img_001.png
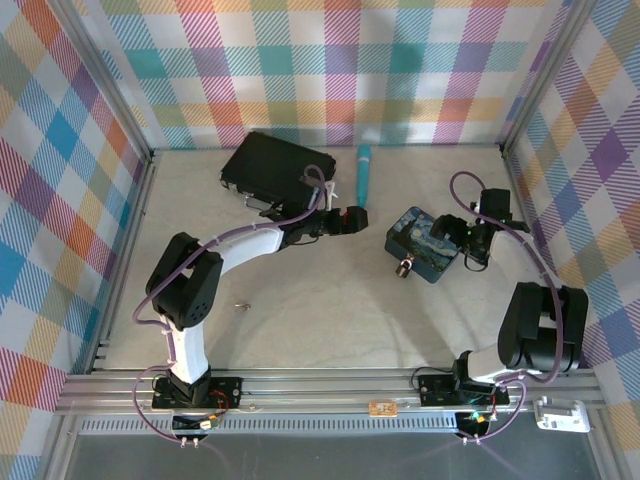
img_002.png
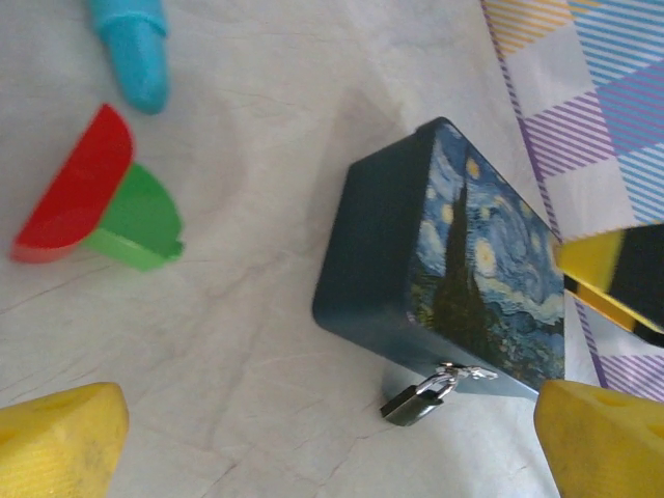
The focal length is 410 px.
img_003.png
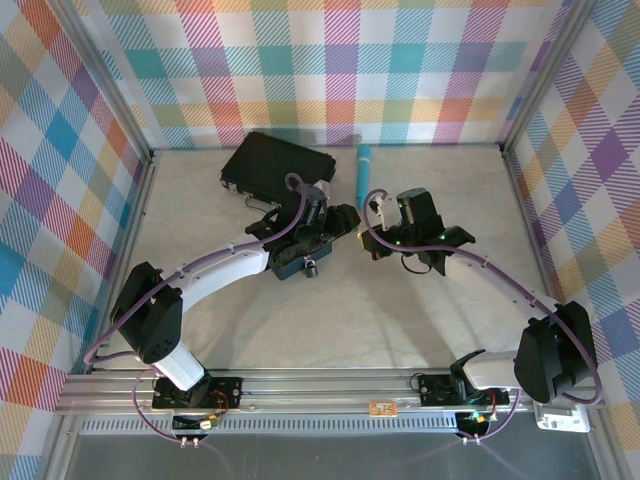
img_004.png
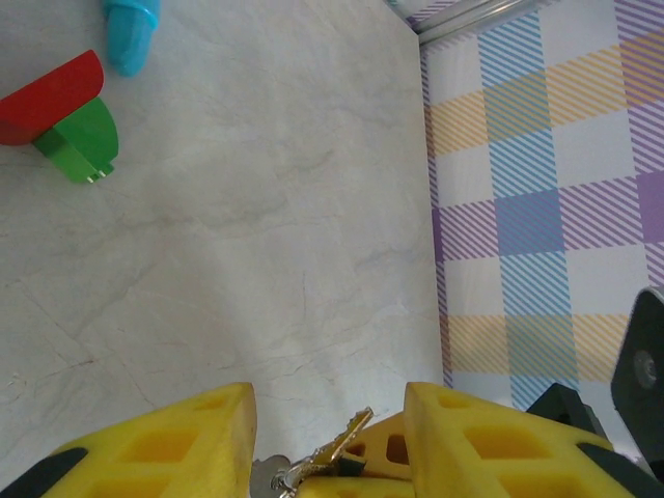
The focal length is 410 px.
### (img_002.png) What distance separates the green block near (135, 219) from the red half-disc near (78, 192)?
2.1 cm

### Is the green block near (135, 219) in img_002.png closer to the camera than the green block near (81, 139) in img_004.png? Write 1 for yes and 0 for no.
1

